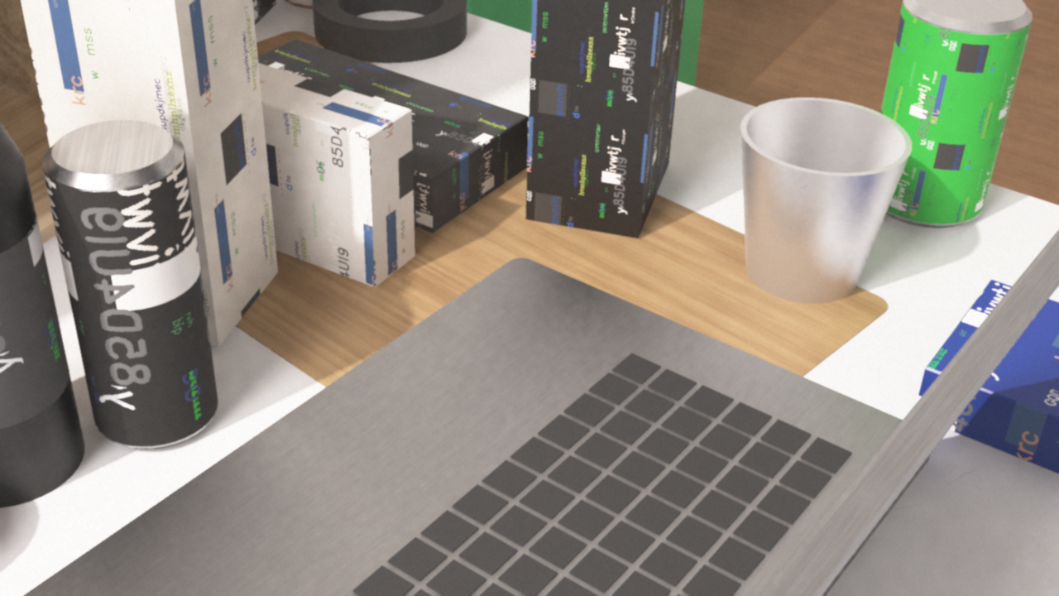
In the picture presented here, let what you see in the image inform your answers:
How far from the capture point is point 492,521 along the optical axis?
20.31 inches

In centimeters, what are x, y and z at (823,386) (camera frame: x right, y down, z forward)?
(13.3, 4.0, 59.3)

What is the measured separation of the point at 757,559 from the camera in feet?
1.647

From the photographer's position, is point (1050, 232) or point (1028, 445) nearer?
point (1028, 445)

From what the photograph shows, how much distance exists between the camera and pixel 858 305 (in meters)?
0.669

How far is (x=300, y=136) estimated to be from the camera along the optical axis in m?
0.644

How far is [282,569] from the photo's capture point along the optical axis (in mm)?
492

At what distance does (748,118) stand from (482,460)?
233 mm

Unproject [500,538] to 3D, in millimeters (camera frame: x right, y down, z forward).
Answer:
(-11, 93, 508)

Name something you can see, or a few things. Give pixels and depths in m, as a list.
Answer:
- cup [812,209]: 0.629 m

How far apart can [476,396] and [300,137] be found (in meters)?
0.163

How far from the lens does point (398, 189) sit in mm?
658

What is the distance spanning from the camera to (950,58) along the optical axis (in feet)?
2.222

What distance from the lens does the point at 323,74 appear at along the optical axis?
2.607 ft

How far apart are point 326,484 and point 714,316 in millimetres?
225

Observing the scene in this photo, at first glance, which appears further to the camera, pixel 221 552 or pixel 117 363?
pixel 117 363

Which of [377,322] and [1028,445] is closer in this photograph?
[1028,445]

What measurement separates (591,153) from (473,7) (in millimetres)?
1098
